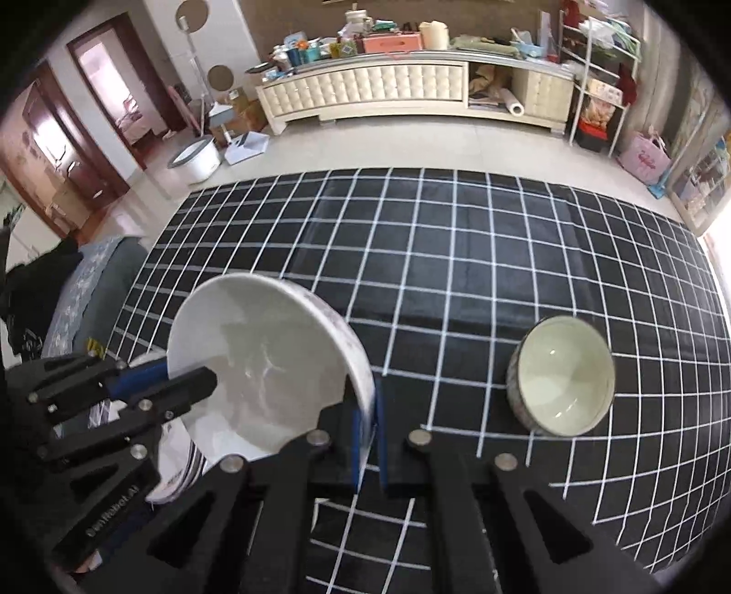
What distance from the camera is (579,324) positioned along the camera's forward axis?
0.641ft

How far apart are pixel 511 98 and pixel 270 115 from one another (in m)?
1.39

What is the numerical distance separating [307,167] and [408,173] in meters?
0.98

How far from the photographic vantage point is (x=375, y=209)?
0.36 metres

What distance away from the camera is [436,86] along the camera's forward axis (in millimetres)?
1043

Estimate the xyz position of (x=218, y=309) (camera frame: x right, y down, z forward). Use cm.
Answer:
(-7.7, -0.1, 13.0)

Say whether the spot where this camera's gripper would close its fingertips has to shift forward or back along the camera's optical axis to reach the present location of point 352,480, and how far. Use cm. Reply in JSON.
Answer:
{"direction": "back", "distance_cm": 6.3}

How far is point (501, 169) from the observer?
3.222 ft

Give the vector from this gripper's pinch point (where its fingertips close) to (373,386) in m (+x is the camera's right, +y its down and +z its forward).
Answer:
(0.001, -0.006, -0.020)

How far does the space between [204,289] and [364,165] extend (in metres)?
1.17

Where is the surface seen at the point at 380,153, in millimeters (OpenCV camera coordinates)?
(59, -709, 1130)

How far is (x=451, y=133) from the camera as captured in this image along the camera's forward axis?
1.14 meters

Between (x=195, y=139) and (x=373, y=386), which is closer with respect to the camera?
(x=373, y=386)

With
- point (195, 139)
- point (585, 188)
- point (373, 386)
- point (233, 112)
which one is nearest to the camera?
point (373, 386)

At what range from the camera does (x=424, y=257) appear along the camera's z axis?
12.45 inches

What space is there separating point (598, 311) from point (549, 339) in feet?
0.37

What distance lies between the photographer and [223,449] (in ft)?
0.42

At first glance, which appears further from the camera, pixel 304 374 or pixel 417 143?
pixel 417 143

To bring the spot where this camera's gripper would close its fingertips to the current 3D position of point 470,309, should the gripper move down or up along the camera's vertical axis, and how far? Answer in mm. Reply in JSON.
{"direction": "up", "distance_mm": 37}

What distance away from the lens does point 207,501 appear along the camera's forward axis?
51mm

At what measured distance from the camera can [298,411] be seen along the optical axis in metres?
0.15

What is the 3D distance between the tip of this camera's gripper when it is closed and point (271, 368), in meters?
0.07

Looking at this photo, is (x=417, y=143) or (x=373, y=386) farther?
(x=417, y=143)

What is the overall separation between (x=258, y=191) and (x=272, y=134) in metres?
1.42

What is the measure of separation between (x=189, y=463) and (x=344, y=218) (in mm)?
358

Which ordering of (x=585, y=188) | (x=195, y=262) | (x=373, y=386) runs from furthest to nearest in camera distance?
1. (x=585, y=188)
2. (x=195, y=262)
3. (x=373, y=386)

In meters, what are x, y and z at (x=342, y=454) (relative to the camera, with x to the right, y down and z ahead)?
(-0.007, 0.042, 0.074)
